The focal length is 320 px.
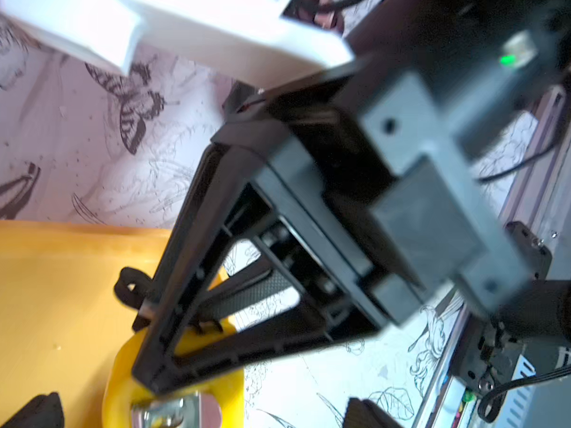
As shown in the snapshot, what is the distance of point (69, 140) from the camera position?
0.232 meters

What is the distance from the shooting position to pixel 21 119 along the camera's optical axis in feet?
0.712

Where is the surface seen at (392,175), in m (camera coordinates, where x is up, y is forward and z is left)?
(0.008, 0.082, -0.023)

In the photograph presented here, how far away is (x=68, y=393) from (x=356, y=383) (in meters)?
0.259

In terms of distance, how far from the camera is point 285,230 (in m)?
0.092

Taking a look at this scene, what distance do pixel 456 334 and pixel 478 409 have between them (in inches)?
2.90

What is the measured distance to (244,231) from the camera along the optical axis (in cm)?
9.2

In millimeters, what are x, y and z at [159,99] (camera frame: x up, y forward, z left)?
(97, 276, 114)

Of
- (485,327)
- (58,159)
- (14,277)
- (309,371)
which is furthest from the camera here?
(485,327)

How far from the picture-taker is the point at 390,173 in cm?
8.2

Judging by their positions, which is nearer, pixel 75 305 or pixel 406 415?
pixel 75 305

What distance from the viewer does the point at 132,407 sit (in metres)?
0.106

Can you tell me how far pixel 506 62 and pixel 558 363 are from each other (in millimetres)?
456

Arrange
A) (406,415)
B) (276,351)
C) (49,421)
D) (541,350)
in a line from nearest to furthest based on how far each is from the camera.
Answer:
(49,421), (276,351), (406,415), (541,350)

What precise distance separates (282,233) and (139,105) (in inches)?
9.27

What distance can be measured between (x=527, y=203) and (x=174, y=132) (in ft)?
1.469

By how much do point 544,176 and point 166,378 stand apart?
1.817 ft

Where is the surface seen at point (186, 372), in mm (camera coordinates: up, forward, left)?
(-52, 105, 35)

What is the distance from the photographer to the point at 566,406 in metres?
0.453

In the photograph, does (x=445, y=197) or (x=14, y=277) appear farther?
(x=14, y=277)

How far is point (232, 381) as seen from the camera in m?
0.122

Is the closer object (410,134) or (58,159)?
(410,134)

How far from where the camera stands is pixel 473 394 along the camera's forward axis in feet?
1.275
